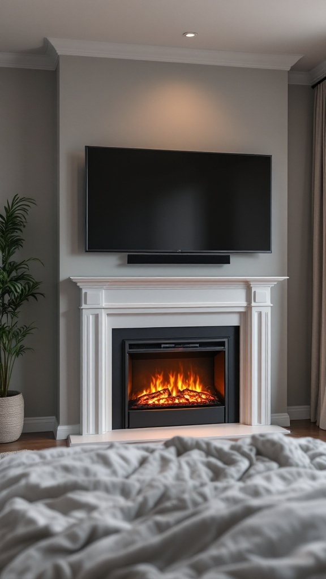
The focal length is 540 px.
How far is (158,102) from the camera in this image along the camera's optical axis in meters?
4.20

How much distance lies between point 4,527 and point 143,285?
2.87 metres

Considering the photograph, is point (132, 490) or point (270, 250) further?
point (270, 250)

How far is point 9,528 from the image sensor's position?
128 cm

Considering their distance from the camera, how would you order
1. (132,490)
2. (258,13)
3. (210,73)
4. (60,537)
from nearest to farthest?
(60,537) < (132,490) < (258,13) < (210,73)

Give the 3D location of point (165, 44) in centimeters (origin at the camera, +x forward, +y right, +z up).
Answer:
(407, 2, 184)

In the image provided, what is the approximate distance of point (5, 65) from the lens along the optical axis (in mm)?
4246

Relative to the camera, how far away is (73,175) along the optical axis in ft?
13.4

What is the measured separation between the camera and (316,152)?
4609 mm

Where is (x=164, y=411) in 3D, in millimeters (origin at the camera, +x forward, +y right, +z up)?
(4195, 11, -949)

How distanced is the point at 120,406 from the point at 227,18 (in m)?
2.87

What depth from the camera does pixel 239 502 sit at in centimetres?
131

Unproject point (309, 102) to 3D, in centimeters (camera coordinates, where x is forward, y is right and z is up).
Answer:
(475, 128, 164)

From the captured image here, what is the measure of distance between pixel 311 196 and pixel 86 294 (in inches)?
85.7

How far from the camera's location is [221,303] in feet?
14.0

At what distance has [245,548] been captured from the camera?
1.08 m

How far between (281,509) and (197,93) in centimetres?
368

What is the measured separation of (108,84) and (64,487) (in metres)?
3.38

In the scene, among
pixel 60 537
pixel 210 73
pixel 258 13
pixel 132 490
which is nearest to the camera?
pixel 60 537

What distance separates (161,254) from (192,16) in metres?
1.67

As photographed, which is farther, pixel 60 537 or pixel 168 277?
pixel 168 277

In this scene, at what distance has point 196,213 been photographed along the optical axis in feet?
13.9

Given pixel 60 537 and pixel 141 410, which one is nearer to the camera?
pixel 60 537
